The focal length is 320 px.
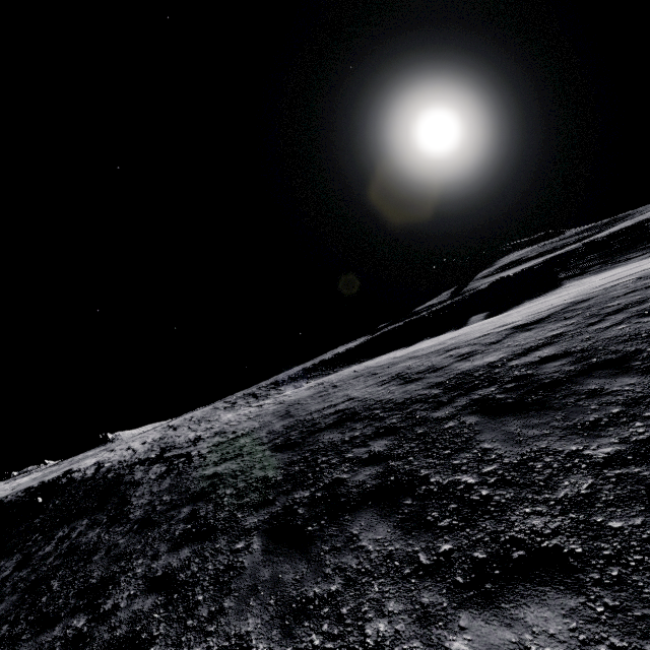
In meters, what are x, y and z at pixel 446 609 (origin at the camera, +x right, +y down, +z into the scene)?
(1.05, 2.46, 2.81)

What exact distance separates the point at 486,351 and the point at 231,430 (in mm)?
12000

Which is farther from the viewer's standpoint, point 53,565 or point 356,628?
point 53,565

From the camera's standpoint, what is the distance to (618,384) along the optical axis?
15.5ft

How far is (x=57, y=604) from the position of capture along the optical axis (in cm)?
634

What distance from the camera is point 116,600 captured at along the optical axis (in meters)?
5.48

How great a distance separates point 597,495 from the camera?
10.4 feet

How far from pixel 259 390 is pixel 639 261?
85.9 ft

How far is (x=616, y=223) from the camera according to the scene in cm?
4681

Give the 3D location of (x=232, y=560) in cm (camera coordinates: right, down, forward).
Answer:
(-144, 365, 505)

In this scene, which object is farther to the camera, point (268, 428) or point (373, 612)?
point (268, 428)

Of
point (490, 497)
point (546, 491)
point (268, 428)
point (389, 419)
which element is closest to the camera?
point (546, 491)

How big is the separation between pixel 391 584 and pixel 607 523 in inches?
81.5

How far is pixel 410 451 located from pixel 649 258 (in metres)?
21.0

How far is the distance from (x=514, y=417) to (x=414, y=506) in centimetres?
222

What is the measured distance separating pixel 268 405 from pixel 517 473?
1588cm

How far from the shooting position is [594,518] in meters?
2.96

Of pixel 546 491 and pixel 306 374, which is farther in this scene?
pixel 306 374

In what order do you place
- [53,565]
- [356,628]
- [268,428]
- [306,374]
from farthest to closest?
[306,374] → [268,428] → [53,565] → [356,628]

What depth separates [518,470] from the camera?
157 inches

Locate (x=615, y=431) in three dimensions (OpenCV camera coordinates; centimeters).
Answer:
(346, 126, 386)

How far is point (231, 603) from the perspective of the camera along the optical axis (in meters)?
4.14

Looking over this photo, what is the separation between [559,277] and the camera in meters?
23.2
